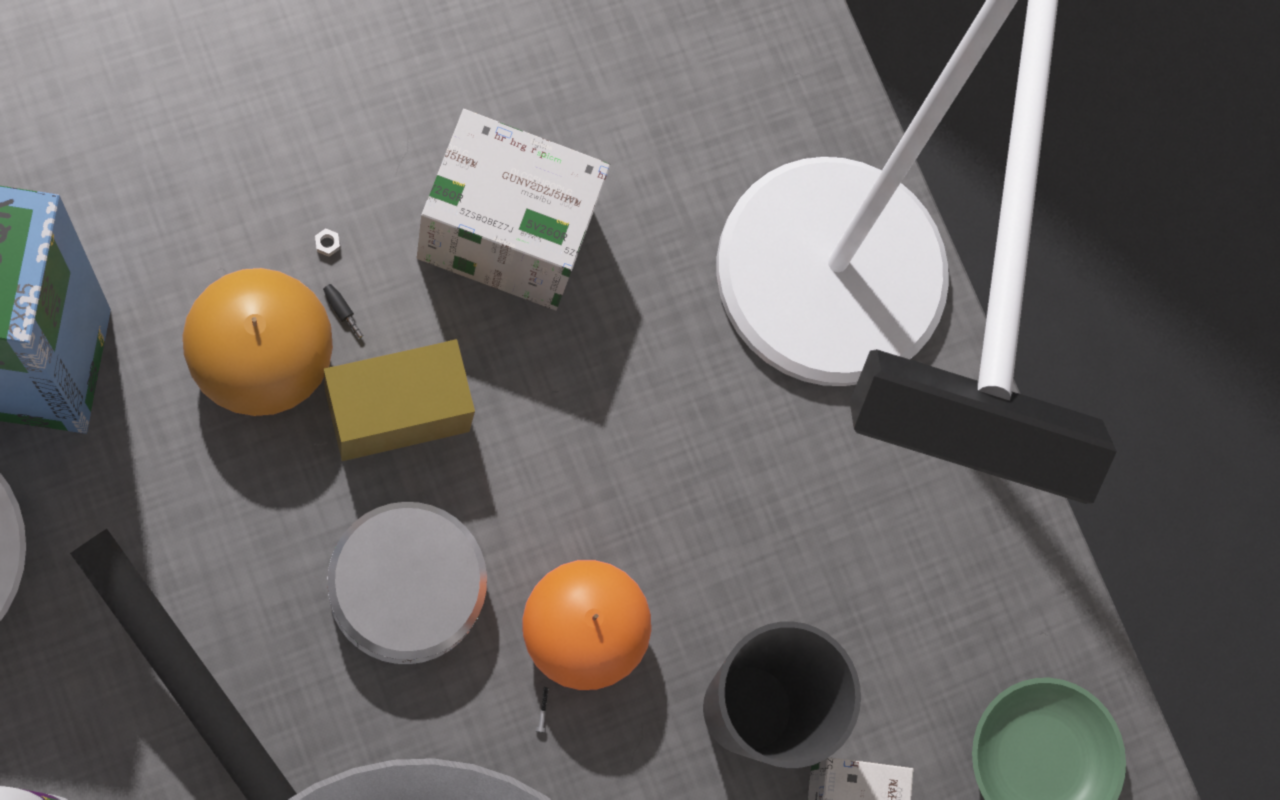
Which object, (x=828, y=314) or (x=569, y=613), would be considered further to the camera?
(x=828, y=314)

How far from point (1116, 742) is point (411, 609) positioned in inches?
15.82

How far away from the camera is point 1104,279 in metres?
2.051

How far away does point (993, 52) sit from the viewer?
82.37 inches

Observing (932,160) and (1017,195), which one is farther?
(932,160)

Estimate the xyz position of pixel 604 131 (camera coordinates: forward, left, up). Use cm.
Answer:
(114.5, 2.1, 15.9)

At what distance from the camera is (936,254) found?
3.733 ft

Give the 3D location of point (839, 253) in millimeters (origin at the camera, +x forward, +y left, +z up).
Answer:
(1109, -114, 84)

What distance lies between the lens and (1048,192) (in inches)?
81.28

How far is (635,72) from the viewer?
1.156 m

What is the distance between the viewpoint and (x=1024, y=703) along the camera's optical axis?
1095 mm

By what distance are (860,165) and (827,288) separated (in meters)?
0.080

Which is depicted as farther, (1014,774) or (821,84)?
(821,84)

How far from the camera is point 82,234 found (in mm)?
1086

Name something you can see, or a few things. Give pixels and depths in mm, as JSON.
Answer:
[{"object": "bolt", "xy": [543, 712], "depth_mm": 1059}, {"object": "plug", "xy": [341, 308], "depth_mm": 1089}]

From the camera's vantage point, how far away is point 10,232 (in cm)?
88.1

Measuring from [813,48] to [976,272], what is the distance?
35.22 inches

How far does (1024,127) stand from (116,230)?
1.830 feet
